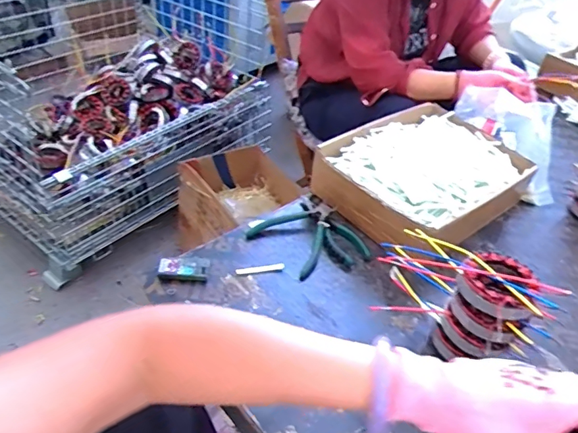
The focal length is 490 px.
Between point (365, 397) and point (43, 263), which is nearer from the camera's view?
point (365, 397)

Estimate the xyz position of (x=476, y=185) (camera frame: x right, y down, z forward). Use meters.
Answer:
(0.296, -0.048, 0.765)

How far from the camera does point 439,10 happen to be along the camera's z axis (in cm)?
118.8

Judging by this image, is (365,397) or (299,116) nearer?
(365,397)

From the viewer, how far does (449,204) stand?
72.8cm

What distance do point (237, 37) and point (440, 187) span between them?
110.8 centimetres

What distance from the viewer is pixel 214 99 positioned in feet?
5.074

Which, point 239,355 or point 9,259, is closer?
point 239,355

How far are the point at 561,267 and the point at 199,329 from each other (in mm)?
666

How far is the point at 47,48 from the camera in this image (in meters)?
1.965

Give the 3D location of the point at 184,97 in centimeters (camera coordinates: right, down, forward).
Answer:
(-32.5, -37.0, 151.1)

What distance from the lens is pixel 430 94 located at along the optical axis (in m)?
1.042

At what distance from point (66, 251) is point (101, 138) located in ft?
1.109

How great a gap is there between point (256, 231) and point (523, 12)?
1356mm

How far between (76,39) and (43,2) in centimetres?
18.1

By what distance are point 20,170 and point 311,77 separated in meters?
0.837

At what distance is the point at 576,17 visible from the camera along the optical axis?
1467mm

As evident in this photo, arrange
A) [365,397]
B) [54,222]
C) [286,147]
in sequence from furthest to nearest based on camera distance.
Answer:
[286,147] > [54,222] > [365,397]

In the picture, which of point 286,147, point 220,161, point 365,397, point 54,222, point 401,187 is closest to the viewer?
point 365,397

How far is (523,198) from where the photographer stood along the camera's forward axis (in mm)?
879

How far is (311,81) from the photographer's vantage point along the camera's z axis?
1295 mm

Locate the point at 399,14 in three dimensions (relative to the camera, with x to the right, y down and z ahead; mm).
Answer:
(251, -460, 1106)

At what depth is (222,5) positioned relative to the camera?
1583mm
